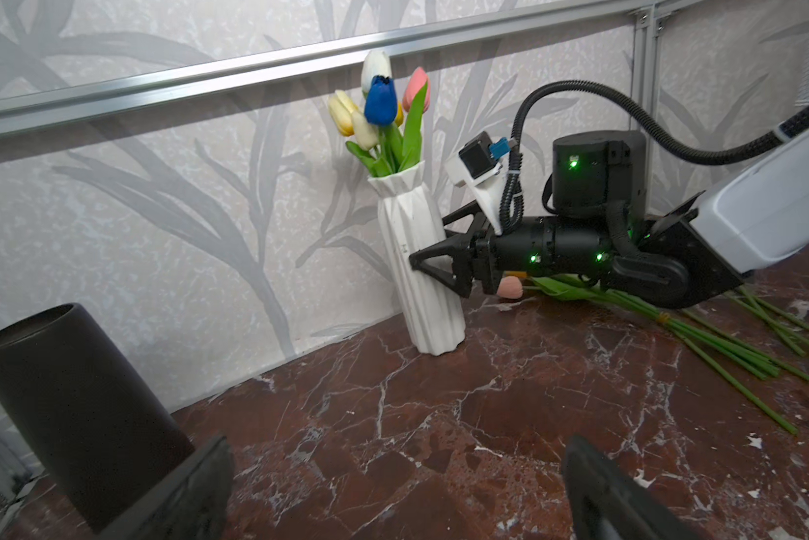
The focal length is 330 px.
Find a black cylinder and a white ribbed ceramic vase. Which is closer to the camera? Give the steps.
Black cylinder: at (97, 427), depth: about 29.5 cm
White ribbed ceramic vase: at (407, 212), depth: about 40.9 cm
Compare the depths: 29.5 < 40.9
Closer: black cylinder
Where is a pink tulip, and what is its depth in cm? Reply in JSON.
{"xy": [417, 80], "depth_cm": 37.2}
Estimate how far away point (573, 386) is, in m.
0.371
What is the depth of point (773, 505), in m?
0.242
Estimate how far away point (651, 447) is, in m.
0.296
